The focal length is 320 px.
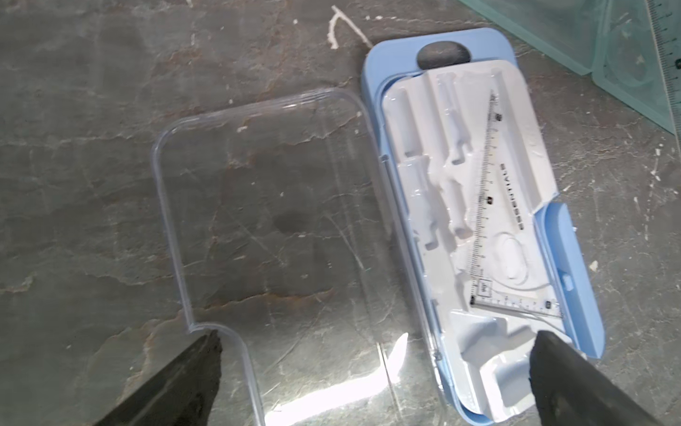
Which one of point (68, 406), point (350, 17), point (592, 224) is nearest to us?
point (68, 406)

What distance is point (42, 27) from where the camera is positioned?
15.1 centimetres

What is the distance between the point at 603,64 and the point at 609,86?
0.017 m

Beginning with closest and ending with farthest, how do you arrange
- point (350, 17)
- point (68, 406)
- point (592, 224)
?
point (68, 406) → point (350, 17) → point (592, 224)

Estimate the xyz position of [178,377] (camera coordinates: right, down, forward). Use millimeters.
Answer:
(-37, 36, 85)

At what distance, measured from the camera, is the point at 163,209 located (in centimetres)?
15.8

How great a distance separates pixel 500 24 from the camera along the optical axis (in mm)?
198

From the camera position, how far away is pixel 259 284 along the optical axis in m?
0.164

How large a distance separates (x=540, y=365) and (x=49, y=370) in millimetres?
182

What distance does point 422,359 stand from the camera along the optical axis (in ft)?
0.583

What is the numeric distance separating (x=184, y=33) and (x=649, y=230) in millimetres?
328

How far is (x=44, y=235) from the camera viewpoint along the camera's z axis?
0.149 metres

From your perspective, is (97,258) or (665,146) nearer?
(97,258)

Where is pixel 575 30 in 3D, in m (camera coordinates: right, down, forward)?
(0.180, -0.131, 0.212)

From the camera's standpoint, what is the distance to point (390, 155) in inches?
6.50

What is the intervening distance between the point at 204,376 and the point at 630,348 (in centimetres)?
26.2

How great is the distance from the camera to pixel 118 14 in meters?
0.157

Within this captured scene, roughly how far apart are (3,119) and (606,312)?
0.342 m

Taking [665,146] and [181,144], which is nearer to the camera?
[181,144]

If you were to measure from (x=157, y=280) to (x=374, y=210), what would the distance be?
106 millimetres

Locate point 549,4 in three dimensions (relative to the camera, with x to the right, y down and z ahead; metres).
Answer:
(0.157, -0.146, 0.208)

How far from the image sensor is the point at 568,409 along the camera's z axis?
76mm
